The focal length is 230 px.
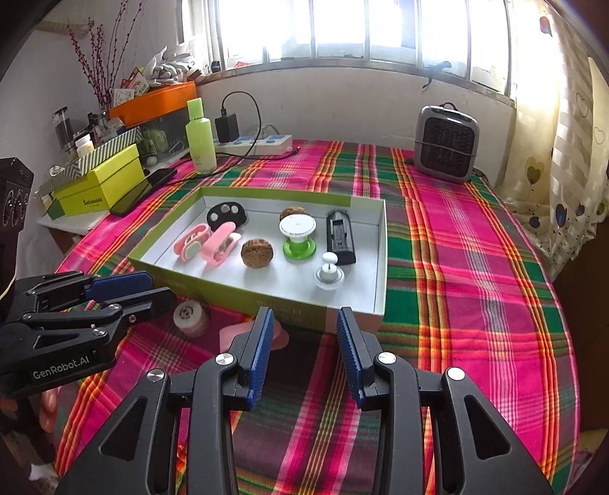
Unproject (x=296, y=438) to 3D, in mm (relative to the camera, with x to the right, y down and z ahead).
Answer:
(-4, 115, 114)

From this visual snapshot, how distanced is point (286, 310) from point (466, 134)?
395 millimetres

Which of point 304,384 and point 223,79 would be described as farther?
point 223,79

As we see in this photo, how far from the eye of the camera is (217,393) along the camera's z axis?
60 mm

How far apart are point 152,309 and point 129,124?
2.157ft

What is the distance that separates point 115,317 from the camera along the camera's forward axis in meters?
0.094

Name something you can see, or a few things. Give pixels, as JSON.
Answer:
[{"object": "yellow box", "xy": [99, 187]}]

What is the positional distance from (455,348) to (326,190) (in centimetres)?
26.2

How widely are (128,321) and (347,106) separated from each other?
0.634 m

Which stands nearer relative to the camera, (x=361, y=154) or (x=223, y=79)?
(x=361, y=154)

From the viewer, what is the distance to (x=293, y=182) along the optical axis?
34.9 cm

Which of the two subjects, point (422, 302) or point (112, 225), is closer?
point (422, 302)

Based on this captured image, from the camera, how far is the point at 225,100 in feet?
1.863

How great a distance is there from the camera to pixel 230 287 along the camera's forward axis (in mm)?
161

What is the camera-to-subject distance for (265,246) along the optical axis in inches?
8.38

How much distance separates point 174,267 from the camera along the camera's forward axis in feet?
0.745

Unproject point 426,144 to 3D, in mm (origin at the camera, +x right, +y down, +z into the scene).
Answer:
(215, -194, 333)

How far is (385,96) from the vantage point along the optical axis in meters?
0.469
